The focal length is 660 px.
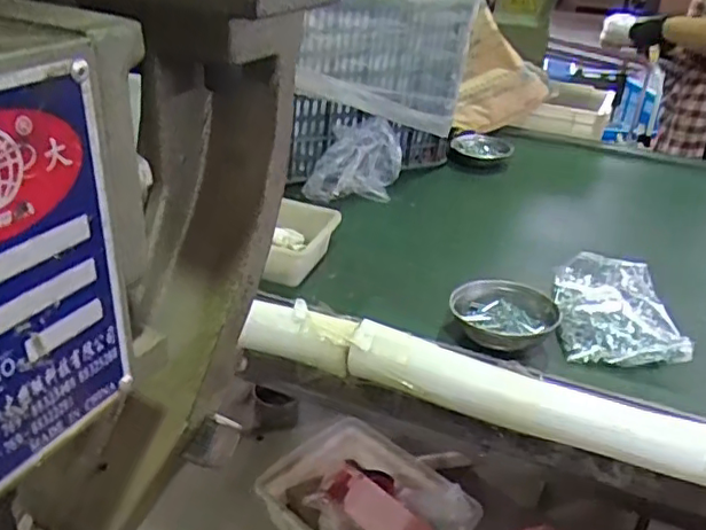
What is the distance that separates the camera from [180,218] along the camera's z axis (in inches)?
10.51

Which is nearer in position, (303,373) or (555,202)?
(303,373)

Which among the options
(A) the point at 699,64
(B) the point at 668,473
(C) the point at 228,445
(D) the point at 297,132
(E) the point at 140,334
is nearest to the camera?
(E) the point at 140,334

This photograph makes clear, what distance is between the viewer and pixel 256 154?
25.8cm

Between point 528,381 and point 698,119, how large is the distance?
1.935 meters

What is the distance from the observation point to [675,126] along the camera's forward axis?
242.9 cm

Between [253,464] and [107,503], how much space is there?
5.890 feet

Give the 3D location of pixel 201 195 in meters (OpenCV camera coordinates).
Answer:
(-0.062, -0.028, 0.271)

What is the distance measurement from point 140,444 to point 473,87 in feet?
5.434

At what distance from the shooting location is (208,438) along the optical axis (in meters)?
0.270

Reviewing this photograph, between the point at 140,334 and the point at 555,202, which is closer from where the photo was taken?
the point at 140,334

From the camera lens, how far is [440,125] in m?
1.557

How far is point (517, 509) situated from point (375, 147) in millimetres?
1141

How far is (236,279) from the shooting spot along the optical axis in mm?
263

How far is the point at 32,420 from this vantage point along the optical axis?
0.191 m

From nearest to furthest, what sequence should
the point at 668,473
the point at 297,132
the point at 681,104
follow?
the point at 668,473
the point at 297,132
the point at 681,104

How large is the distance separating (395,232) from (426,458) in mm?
903

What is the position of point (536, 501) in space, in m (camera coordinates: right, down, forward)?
(0.520, 0.670, 1.872)

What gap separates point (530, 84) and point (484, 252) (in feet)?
2.312

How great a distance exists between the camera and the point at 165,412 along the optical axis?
263 millimetres

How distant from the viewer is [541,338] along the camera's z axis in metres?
0.940

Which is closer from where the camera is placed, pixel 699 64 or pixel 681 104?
pixel 699 64

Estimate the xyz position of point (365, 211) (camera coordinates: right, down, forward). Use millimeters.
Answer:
(24, -104, 1295)
